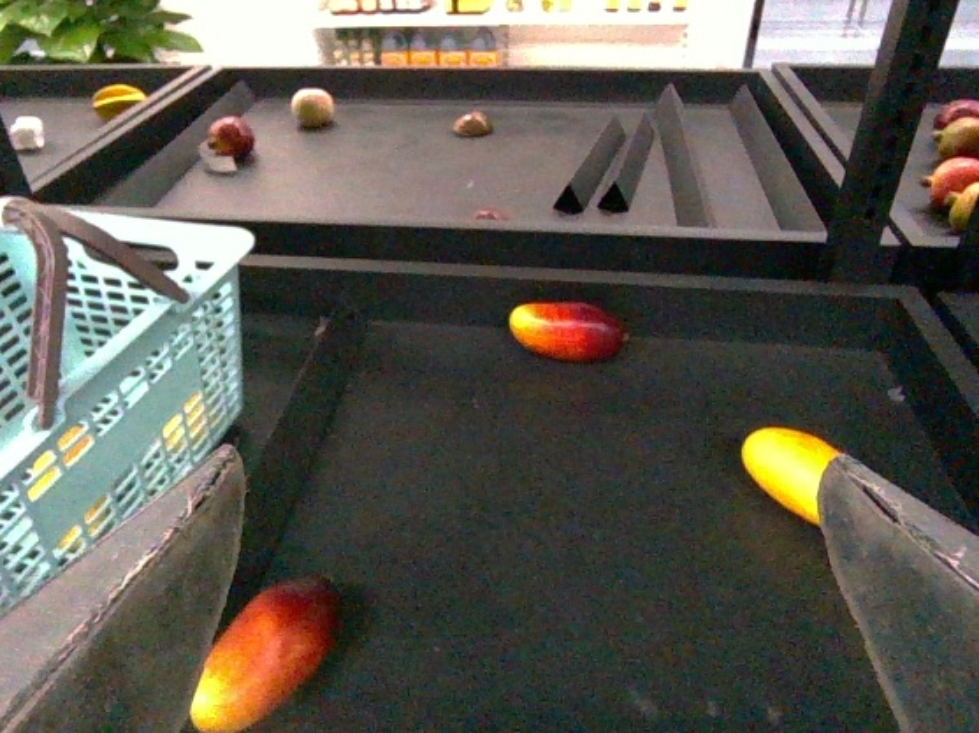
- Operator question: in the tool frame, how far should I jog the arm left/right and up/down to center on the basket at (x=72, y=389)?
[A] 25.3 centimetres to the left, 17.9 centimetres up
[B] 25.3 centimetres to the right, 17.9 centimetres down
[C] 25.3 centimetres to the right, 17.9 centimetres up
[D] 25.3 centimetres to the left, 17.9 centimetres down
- [D]
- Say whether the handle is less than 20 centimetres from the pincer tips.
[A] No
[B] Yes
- [A]
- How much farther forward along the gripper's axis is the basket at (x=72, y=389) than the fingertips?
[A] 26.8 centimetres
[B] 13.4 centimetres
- [A]
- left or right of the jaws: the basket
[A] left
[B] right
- [A]
